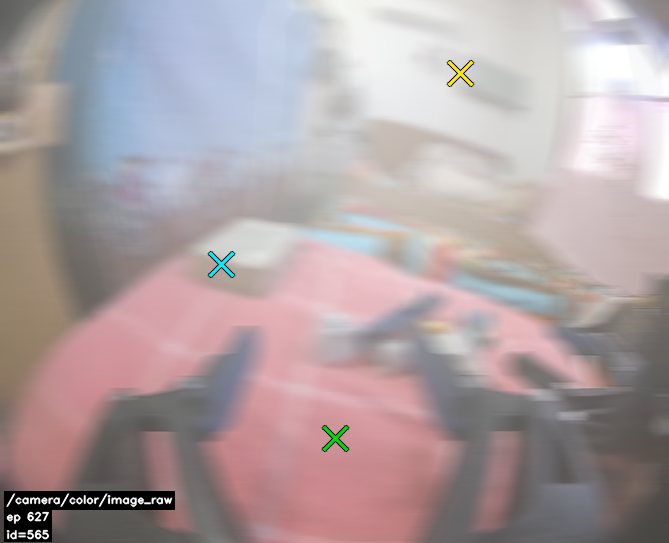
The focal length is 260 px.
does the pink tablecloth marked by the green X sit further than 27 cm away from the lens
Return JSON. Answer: {"value": false}
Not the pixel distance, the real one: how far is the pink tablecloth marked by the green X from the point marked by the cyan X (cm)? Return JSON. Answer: {"value_cm": 19.0}
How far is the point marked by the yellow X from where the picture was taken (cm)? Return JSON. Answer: {"value_cm": 177.0}
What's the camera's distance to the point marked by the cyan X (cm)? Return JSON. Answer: {"value_cm": 24.2}
